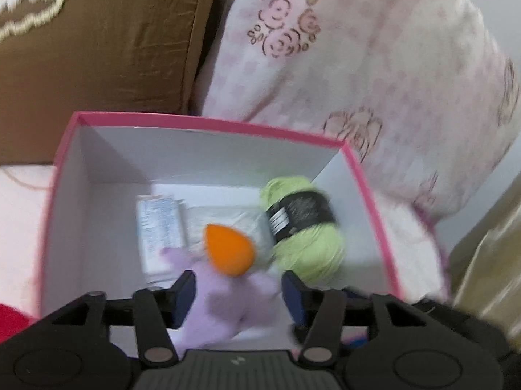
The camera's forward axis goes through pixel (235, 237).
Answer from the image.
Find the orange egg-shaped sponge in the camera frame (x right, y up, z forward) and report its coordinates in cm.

-0.5, -3.5, 23.5

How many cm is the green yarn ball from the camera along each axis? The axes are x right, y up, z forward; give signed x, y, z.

7.1, -2.0, 26.1

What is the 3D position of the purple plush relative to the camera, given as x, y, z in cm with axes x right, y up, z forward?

-1.2, -8.8, 23.5

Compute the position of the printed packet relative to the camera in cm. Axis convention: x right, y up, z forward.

-7.6, -1.3, 26.8

